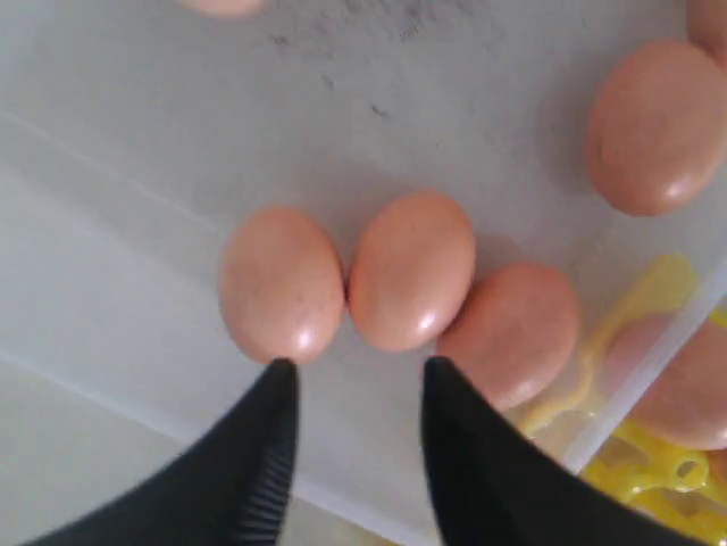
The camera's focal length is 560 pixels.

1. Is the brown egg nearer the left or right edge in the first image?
right
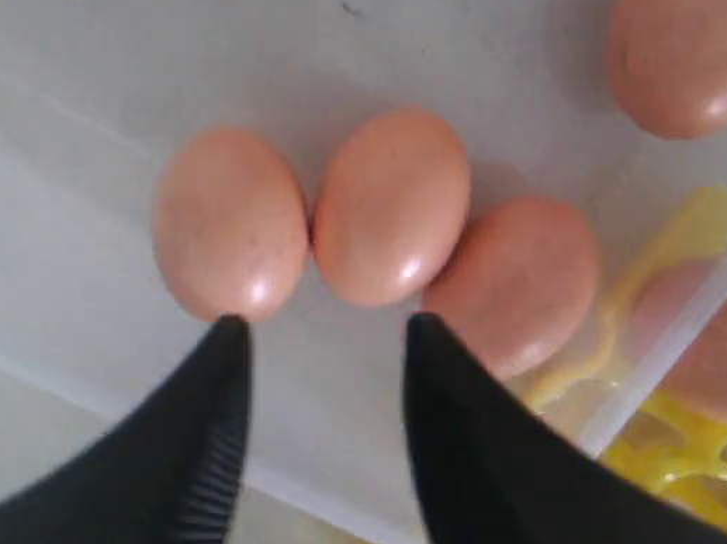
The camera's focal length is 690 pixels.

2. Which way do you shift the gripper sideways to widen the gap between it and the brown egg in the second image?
left
